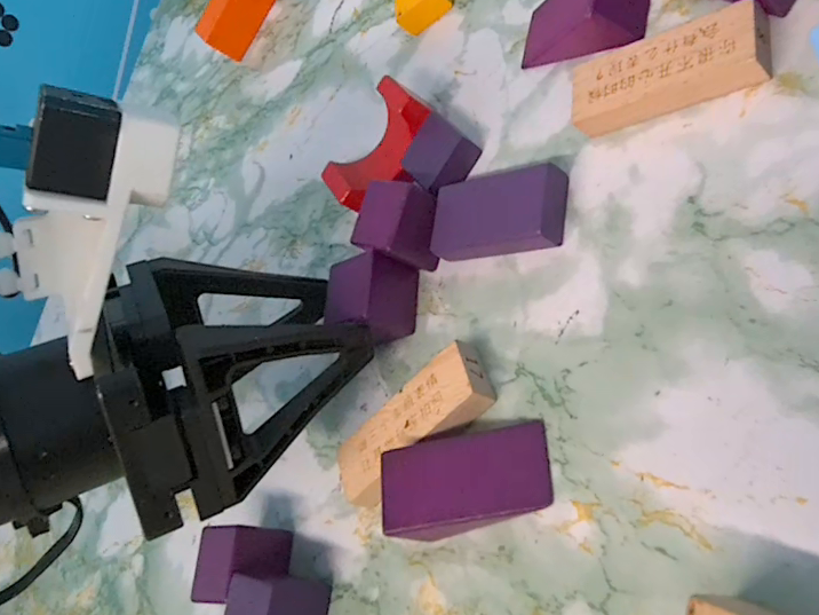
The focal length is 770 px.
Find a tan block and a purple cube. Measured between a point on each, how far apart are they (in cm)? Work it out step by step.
Tan block: pixel (696, 62), depth: about 26.7 cm
Purple cube: pixel (459, 481), depth: about 27.3 cm
Difference in the image plane: about 16.0 cm
Depth difference = 27.3 - 26.7 = 0.6 cm
Straight-line distance = sqrt(difference in the image plane^2 + depth difference^2) = sqrt(16.0^2 + 0.6^2) = 16.0 cm
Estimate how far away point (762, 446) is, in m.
0.22
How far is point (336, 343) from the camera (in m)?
0.32
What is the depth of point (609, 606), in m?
0.24
